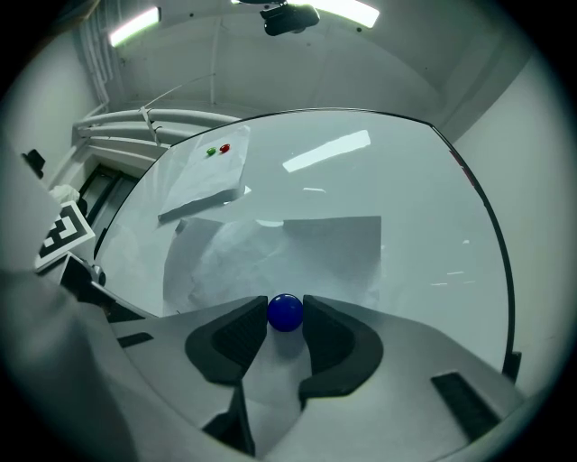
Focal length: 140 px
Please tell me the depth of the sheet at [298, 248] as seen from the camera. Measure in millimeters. 127 mm
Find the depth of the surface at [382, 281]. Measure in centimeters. 10.4 cm
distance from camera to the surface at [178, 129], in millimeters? 807 mm
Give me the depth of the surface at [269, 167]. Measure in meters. 0.221 m
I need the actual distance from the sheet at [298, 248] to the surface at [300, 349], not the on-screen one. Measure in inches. 3.5 in
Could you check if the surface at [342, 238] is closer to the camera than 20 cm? Yep
